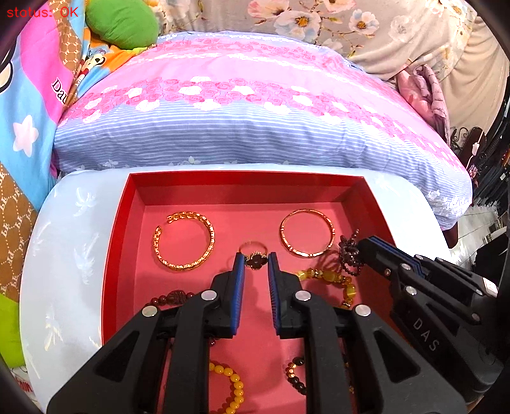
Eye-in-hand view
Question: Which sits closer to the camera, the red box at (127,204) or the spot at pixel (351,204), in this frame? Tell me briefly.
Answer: The red box at (127,204), by the look of it.

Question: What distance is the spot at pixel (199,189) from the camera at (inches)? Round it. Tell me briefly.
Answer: It's 7 inches away.

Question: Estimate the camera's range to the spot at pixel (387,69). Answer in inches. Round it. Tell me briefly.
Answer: Roughly 27 inches.

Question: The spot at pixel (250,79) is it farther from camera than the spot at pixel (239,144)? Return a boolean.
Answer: True

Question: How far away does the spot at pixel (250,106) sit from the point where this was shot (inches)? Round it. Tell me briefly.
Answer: It's 10 inches away.

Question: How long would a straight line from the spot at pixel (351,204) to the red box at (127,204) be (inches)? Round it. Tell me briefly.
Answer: Roughly 9 inches.

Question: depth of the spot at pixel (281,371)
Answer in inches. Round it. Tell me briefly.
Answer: 5 inches or so.

